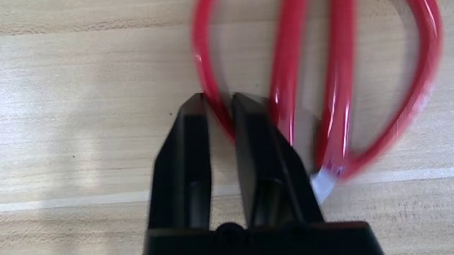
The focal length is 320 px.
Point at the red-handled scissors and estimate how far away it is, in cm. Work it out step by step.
Pixel: (337, 163)
Endpoints: (326, 78), (430, 88)
Apparent span = sqrt((430 - 326)^2 + (88 - 78)^2) = 104 px
Actual span ≈ 4.8 cm
Distance = focal length * actual span / apparent span = 320 * 4.8 / 104 = 14.8 cm
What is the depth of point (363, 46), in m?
0.147
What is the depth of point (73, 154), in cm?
14.8
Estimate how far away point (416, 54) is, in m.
0.145
